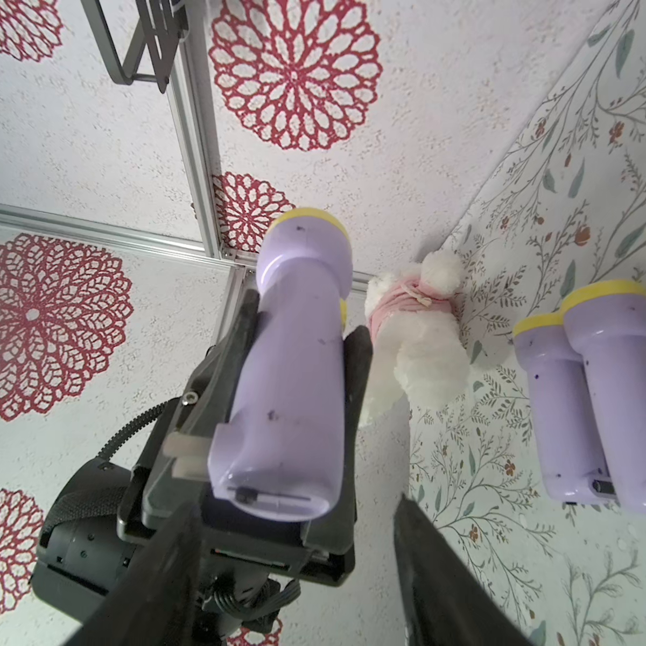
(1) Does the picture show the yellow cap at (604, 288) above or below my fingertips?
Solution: Above.
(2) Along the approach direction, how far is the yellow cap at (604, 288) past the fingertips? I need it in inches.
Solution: About 5.7 in.
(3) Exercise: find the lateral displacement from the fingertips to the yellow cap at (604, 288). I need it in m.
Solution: Right by 0.189 m.
